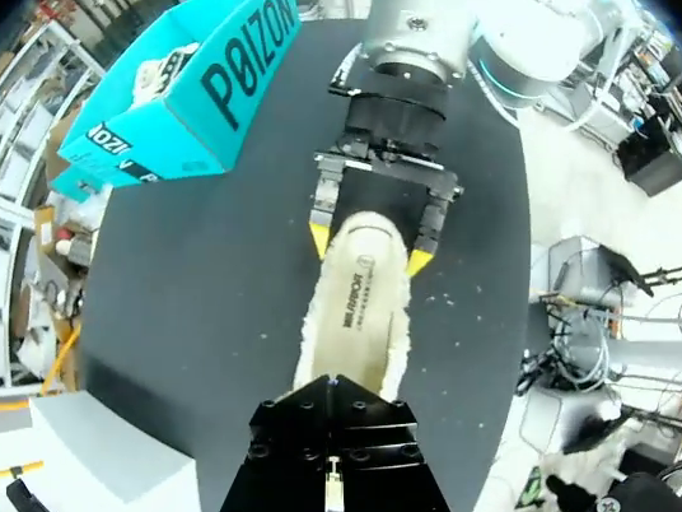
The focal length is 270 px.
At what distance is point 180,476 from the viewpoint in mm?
203

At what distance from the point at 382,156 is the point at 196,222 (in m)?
0.249

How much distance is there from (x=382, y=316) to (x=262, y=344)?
0.134 metres

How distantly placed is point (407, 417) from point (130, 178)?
48.8cm

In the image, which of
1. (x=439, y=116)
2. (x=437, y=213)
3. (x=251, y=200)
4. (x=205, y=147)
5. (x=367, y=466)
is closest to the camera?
(x=367, y=466)

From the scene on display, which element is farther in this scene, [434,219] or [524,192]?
[524,192]

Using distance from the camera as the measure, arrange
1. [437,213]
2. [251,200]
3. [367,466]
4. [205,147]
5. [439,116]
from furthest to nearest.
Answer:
[251,200]
[205,147]
[437,213]
[439,116]
[367,466]

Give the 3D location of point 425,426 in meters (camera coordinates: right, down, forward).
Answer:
(0.092, 0.177, 0.233)

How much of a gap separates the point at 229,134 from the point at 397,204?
22.7cm

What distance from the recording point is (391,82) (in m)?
0.177

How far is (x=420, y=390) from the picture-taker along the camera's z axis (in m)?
0.243

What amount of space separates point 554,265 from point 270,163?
105.5 cm

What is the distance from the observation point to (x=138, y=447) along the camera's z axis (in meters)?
0.214

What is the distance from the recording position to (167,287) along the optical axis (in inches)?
11.87

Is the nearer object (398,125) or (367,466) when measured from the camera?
(367,466)

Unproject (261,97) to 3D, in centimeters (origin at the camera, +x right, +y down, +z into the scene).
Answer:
(-11.9, -25.0, 35.3)

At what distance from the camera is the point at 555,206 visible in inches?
39.31

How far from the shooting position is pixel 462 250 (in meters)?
0.272

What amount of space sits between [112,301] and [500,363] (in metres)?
0.546

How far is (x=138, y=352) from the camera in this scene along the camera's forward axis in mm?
285

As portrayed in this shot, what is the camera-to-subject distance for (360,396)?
0.087 metres

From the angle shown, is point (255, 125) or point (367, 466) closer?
point (367, 466)

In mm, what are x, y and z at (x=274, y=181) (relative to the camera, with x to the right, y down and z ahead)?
(-81, -93, 316)
